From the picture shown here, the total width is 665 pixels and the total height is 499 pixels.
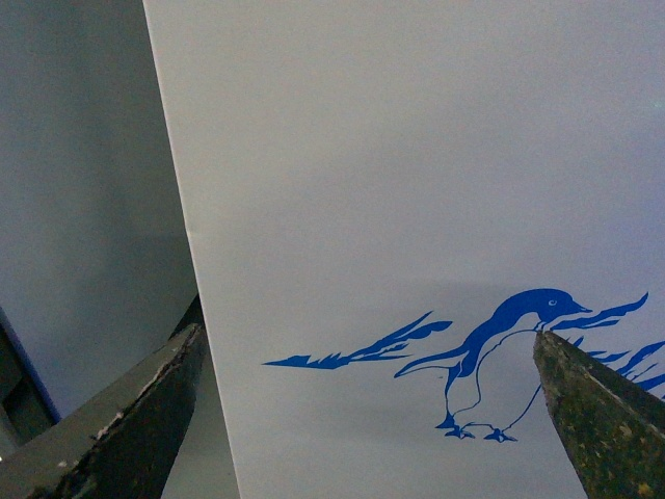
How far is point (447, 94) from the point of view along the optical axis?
165 mm

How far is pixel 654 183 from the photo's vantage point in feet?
0.58

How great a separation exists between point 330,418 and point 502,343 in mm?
117

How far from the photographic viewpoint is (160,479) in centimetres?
8.2

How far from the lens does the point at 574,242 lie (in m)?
0.19

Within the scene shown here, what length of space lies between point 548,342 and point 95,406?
3.71 inches

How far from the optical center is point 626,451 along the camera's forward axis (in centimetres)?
7.3

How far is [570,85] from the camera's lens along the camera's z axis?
6.34 inches

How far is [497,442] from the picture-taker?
0.26 meters

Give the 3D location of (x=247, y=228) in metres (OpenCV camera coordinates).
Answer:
(-0.041, -0.013, 0.204)

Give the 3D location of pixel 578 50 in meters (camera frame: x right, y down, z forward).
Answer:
(0.093, -0.077, 0.155)

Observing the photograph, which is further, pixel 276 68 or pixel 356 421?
pixel 356 421

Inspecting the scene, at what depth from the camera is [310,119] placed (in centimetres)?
17.5

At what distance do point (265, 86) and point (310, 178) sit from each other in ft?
0.14

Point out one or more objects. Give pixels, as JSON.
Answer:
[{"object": "grey wall", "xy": [73, 208]}]

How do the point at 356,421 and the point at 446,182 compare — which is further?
the point at 356,421

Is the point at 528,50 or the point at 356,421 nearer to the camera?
the point at 528,50

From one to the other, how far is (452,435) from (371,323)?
0.10 metres
